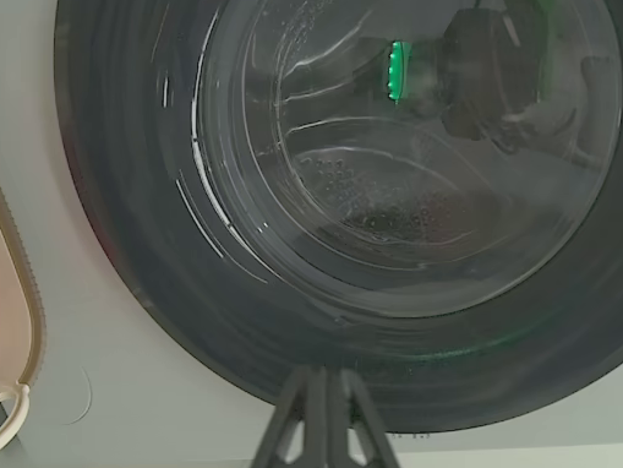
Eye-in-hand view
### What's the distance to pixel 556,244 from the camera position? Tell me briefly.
16.9 inches.

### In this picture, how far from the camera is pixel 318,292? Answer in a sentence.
The camera is 19.0 inches from pixel 318,292.

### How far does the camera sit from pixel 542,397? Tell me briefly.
Approximately 16.9 inches.

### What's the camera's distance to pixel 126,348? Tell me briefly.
19.4 inches or so.

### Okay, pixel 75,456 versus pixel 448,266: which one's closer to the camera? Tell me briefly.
pixel 448,266

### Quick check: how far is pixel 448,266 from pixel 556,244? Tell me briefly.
Roughly 3.1 inches.

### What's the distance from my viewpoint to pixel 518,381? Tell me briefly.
Looks like 17.1 inches.

